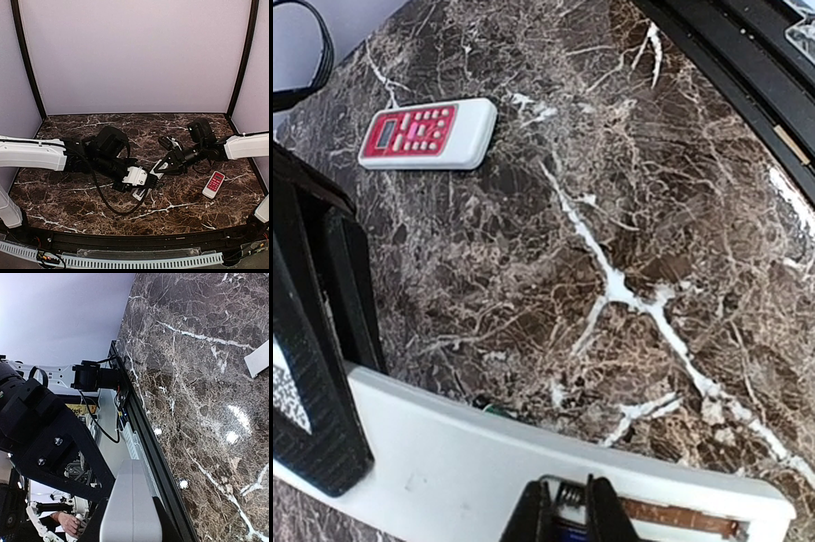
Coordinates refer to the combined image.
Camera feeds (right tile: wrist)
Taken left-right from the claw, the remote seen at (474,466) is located 2.1 centimetres left.
